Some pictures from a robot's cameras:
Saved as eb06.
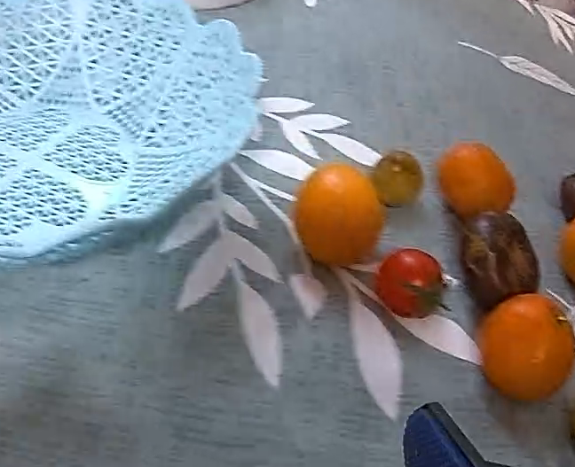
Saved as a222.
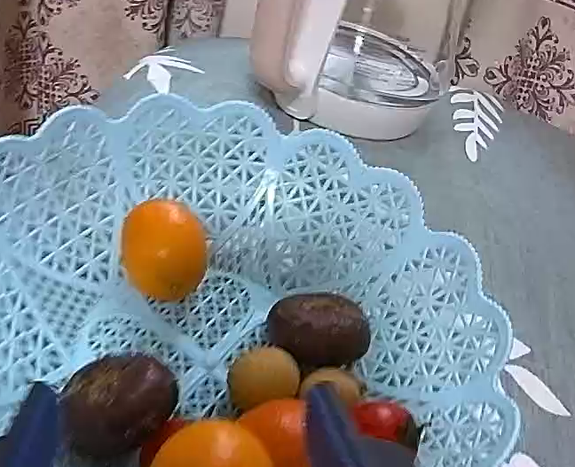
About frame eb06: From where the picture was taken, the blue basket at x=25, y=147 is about 251 millimeters away.
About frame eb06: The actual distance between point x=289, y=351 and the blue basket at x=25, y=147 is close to 168 millimeters.
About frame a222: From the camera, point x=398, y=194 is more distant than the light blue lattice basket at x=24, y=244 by 51 millimeters.
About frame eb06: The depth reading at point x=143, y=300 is 203 millimeters.
